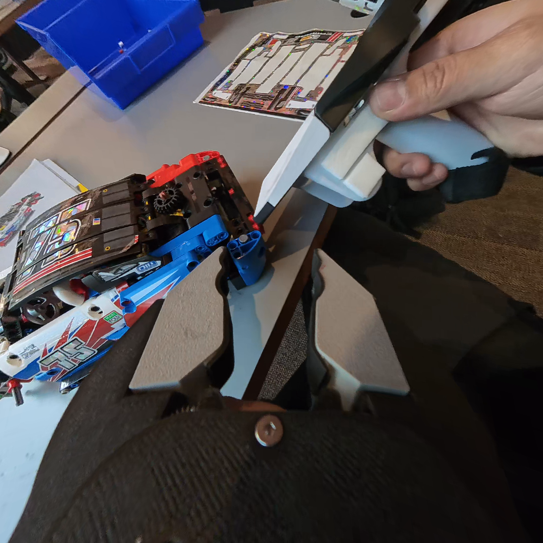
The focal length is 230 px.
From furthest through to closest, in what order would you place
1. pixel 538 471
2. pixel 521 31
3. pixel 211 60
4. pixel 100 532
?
pixel 211 60 > pixel 538 471 > pixel 521 31 > pixel 100 532

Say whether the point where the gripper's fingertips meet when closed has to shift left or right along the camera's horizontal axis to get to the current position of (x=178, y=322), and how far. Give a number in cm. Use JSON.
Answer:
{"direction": "left", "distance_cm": 3.3}

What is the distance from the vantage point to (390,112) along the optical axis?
0.398ft

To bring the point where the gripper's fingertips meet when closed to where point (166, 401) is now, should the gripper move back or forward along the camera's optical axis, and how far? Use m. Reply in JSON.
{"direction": "back", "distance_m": 0.093}

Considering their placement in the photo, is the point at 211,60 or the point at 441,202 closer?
the point at 211,60

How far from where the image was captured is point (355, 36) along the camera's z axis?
27.6cm

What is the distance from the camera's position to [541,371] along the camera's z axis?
16.0 centimetres

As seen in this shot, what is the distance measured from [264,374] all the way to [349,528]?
4.90 inches

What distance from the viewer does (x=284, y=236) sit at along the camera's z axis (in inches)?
7.35

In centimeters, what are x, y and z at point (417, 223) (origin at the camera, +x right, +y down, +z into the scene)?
(53.9, -17.7, 84.1)

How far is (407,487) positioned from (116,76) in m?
0.51

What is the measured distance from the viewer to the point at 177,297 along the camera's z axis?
0.09 metres

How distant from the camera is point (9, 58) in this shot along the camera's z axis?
2546 millimetres

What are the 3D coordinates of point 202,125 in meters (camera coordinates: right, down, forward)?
(-0.088, -0.185, 0.290)

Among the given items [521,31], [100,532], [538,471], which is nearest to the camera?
[100,532]

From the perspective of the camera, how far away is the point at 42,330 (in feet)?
0.47

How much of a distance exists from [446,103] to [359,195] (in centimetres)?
5.9

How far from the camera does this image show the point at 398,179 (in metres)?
0.64

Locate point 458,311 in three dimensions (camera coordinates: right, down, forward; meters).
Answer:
(0.169, 0.036, 0.206)

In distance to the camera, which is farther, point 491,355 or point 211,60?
point 211,60

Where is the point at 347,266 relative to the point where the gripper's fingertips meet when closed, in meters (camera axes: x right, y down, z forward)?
(0.086, 0.010, 0.104)

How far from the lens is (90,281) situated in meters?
0.14

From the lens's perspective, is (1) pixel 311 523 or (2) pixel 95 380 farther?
(2) pixel 95 380

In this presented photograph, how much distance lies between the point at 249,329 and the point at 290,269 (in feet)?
0.18

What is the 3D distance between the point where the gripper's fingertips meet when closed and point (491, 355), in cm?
19.5

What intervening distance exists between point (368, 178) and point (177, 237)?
0.12 meters

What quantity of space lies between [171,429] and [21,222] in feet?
1.38
